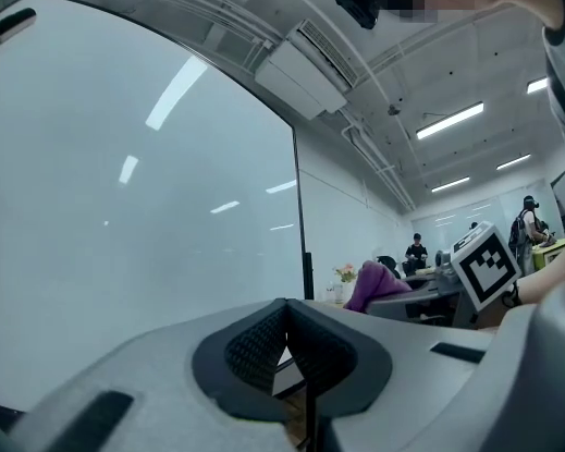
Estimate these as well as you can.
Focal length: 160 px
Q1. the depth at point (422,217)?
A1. 449.3 centimeters

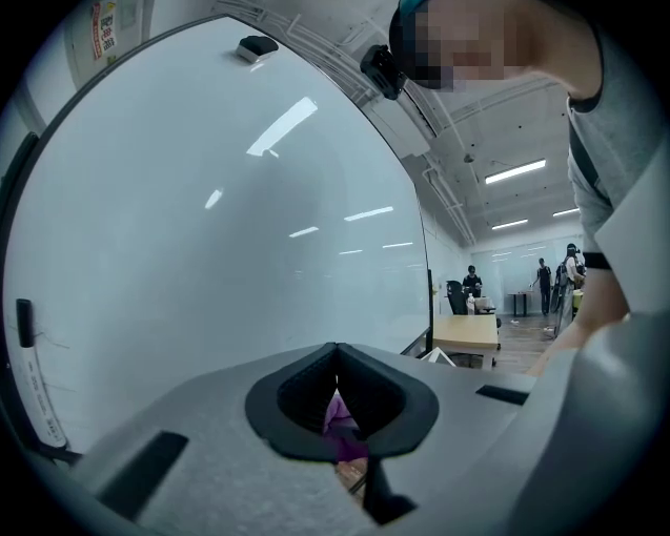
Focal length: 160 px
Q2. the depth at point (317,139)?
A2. 25.9 centimeters

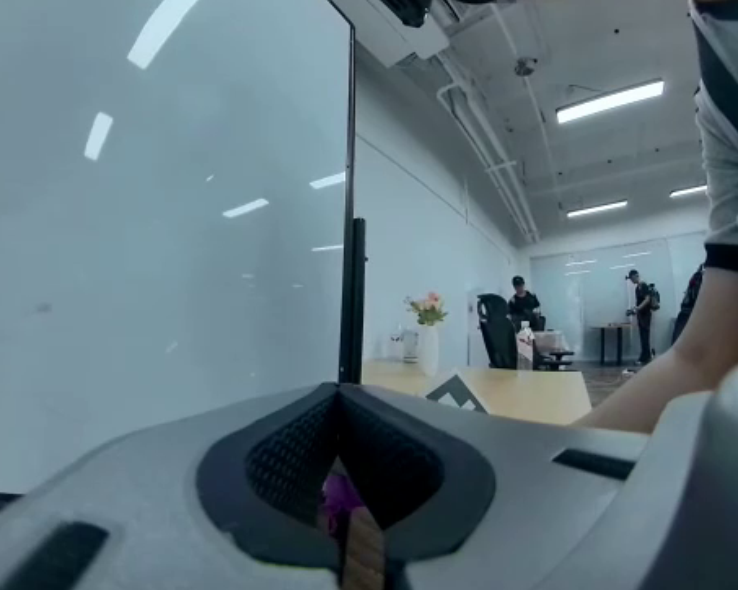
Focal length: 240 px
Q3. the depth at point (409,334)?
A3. 134.5 centimeters

